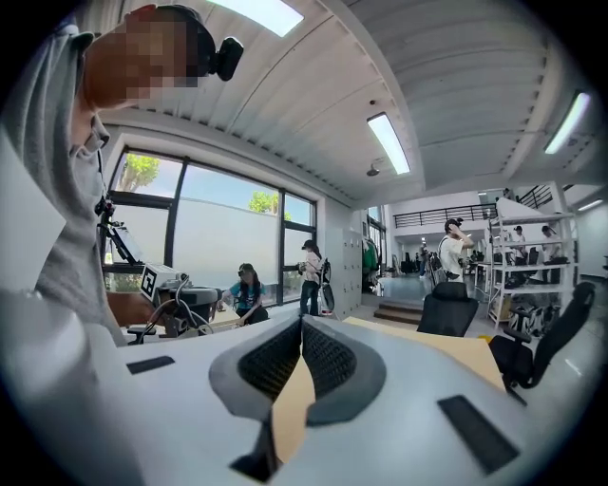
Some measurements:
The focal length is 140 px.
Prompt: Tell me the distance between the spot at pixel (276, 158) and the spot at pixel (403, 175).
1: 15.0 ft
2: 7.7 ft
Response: 2

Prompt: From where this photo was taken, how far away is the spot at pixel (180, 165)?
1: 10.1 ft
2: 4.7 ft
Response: 2

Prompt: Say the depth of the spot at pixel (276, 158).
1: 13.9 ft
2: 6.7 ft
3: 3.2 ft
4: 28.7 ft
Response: 2

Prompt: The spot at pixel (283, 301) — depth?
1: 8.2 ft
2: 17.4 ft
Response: 1

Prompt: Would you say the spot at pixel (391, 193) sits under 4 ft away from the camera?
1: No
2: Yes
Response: 1

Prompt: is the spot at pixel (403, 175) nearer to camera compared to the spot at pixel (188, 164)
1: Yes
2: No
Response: 2

